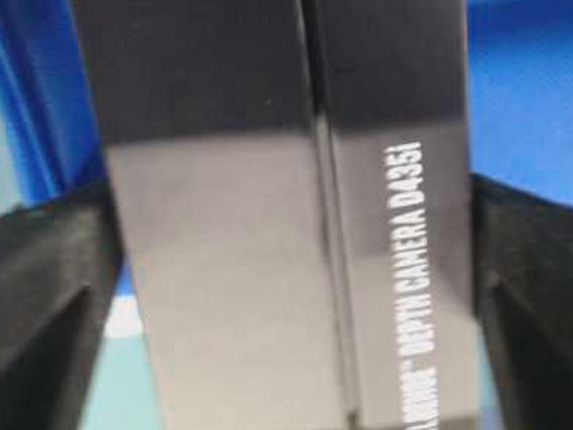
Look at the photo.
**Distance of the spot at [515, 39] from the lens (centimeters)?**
It's roughly 22.9 centimeters from the lens.

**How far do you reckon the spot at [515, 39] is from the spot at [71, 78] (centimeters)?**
Roughly 10.6 centimeters in a straight line.

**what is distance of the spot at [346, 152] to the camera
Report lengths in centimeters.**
14.0 centimeters or so.

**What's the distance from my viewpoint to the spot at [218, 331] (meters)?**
0.154 meters or so.

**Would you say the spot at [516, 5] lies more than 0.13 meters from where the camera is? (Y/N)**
Y

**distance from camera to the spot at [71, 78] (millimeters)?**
It's roughly 223 millimeters from the lens.

